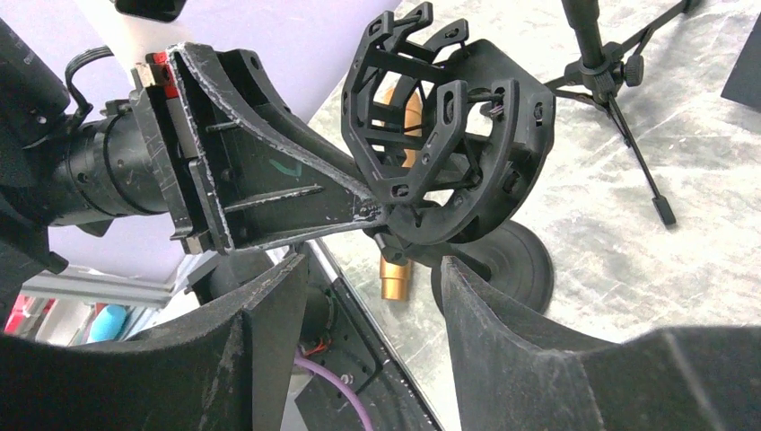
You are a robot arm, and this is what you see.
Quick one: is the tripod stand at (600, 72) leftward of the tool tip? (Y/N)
N
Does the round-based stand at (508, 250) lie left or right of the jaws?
Confirmed: right.
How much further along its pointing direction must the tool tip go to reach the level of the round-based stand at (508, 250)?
Roughly 11.3 centimetres.
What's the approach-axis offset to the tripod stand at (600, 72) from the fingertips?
17.7 centimetres ahead.
